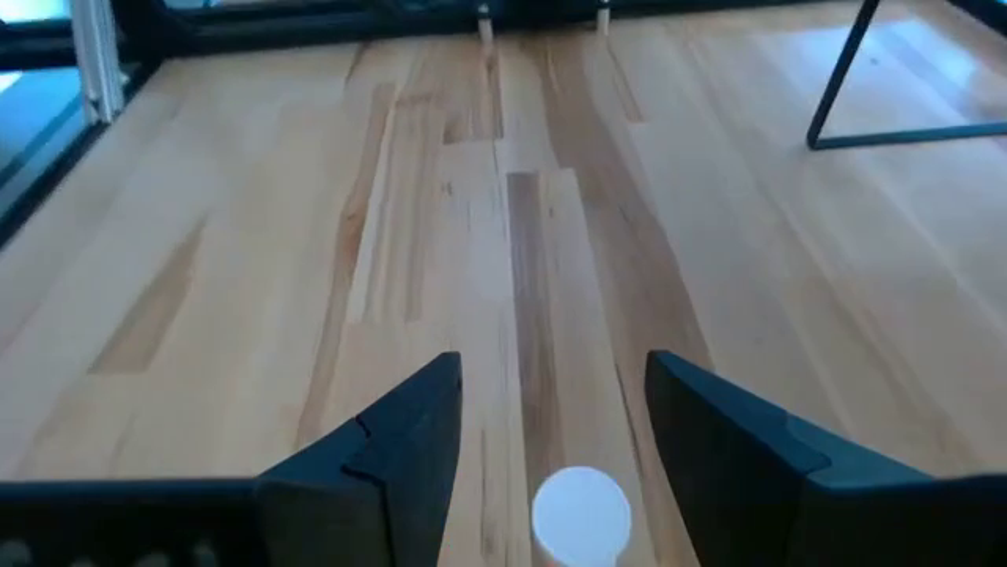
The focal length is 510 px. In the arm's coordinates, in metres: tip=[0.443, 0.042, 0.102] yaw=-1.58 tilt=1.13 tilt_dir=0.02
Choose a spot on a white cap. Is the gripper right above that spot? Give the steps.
White cap: pixel (582, 514)
Spot straight below the gripper: (562, 460)
Offset right in the picture ≈ 0.004 m
Offset up in the picture ≈ -0.015 m
Picture right, in the arm's axes = (cos(yaw), sin(yaw)) = (cos(-1.58), sin(-1.58)) = (-0.009, -1.000)
Picture up, in the arm's axes = (-sin(yaw), cos(yaw)) = (1.000, -0.009)
Move = offset right × picture right + offset up × picture up = 0.004 × (-0.009, -1.000) + (-0.015) × (1.000, -0.009) = (-0.015, -0.004) m
New position = tip + move = (0.443, 0.042) + (-0.015, -0.004) = (0.428, 0.038) m
Distance to move = √((-0.015)² + (-0.004)²) = 0.016 m
Lined up (within 0.02 m)? 0.016 < 0.02, so yes
